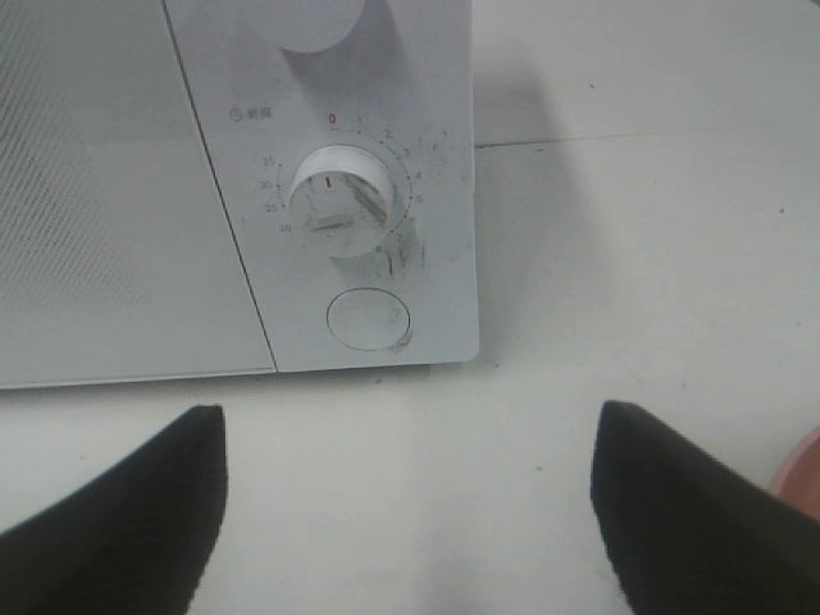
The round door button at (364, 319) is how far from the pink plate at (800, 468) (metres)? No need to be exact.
0.17
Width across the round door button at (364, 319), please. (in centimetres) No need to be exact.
4
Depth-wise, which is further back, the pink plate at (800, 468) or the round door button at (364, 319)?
round door button
